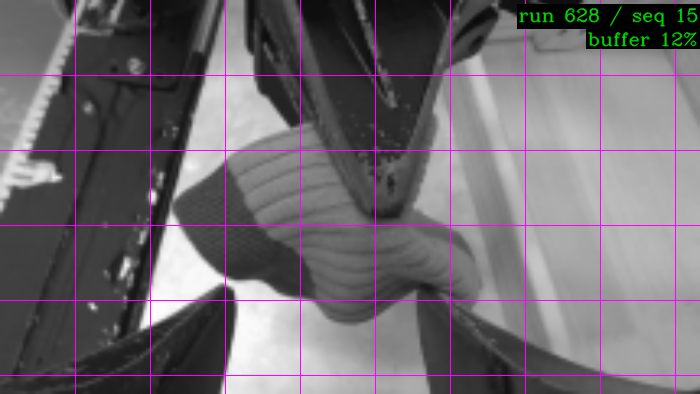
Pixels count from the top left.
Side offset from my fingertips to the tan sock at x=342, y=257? 6 millimeters right
